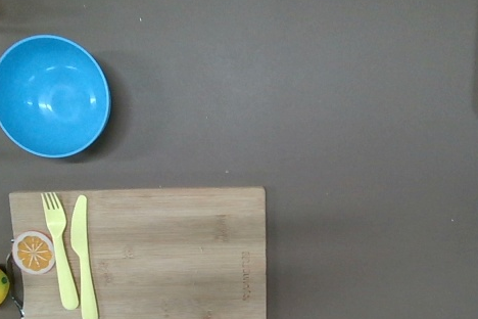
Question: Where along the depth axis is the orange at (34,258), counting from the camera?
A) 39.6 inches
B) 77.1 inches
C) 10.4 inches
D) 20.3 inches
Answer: D)

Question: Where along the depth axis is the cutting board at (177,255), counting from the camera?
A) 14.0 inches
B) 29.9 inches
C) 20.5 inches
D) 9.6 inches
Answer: C)

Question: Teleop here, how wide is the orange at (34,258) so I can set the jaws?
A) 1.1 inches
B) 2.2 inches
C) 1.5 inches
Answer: B)

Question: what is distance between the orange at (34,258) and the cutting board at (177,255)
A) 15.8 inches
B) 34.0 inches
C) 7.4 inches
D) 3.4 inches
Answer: C)

